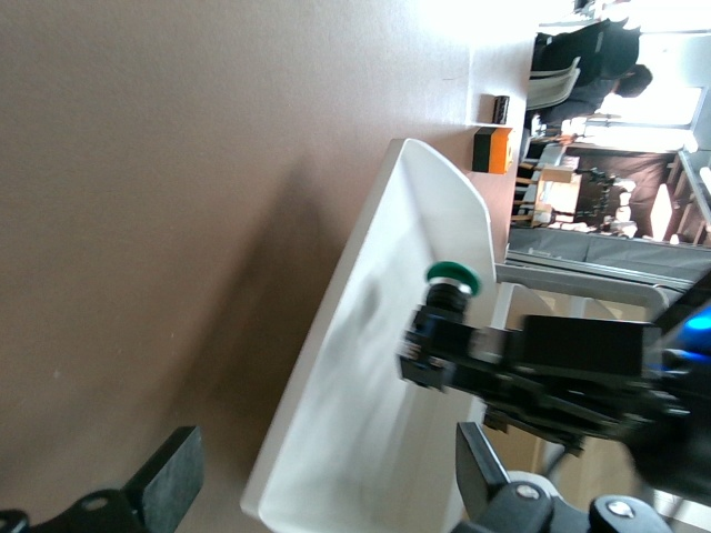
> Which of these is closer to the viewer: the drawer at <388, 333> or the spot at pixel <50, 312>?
the spot at pixel <50, 312>
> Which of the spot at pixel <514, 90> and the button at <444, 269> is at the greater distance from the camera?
the spot at pixel <514, 90>
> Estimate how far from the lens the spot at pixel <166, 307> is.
9.5 inches
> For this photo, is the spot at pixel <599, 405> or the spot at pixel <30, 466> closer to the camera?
the spot at pixel <30, 466>
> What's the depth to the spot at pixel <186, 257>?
9.7 inches
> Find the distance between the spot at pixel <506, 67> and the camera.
39.9 inches
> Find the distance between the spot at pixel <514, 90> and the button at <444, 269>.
41.5 inches
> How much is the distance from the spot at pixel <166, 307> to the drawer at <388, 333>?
7.5 inches
